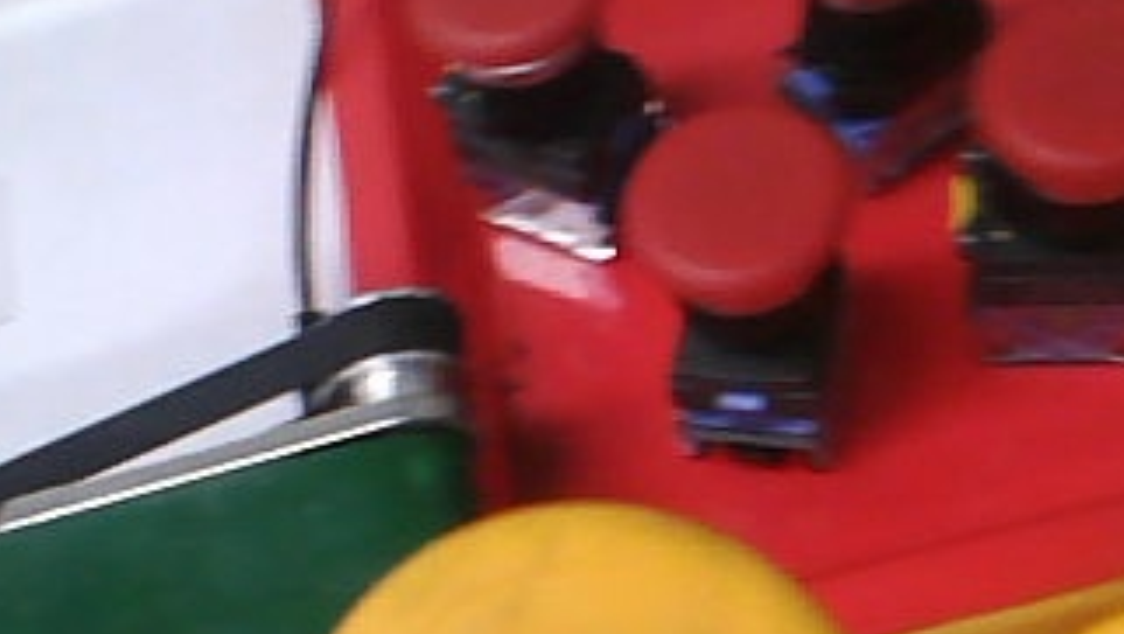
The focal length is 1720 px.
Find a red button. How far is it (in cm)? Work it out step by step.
Position in the image: (740, 201)
Edge pixels: (666, 286), (813, 126)
Span in pixels = √((813 − 666)² + (286 − 126)²) = 217 px
Actual span ≈ 3.7 cm
Depth = focal length × actual span / span in pixels = 1720 × 3.7 / 217 = 29.3 cm
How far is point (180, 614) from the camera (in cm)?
27.8
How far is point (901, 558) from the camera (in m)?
0.306
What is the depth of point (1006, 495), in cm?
33.5
